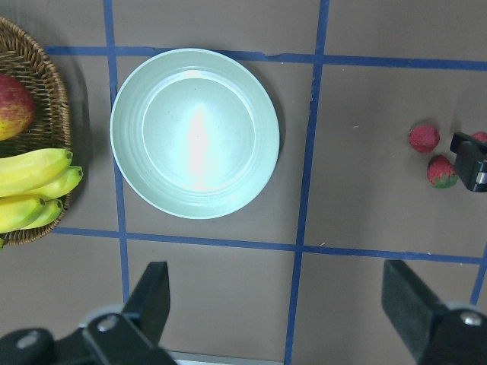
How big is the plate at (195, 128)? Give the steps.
Real size ≈ 19.9 cm
Edge pixels: (194, 49), (194, 218)
Size in the image = 218 − 49 = 169 px
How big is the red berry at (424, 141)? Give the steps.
Real size ≈ 3.0 cm
Edge pixels: (424, 125), (424, 153)
Size in the image = 153 − 125 = 28 px
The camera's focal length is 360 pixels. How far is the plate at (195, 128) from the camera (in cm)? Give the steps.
Distance = focal length × real size ÷ size in the image = 360 × 19.9 ÷ 169 = 42.4 cm
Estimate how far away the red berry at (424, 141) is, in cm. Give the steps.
Distance = focal length × real size ÷ size in the image = 360 × 3.0 ÷ 28 = 38.6 cm
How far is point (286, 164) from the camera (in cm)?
44.0
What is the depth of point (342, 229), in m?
0.46
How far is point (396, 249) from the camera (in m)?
0.46
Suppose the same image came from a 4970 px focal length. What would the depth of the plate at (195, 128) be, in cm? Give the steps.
Distance = focal length × real size ÷ size in the image = 4970 × 19.9 ÷ 169 = 585.2 cm
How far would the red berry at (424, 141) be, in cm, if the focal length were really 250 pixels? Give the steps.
Distance = focal length × real size ÷ size in the image = 250 × 3.0 ÷ 28 = 26.8 cm
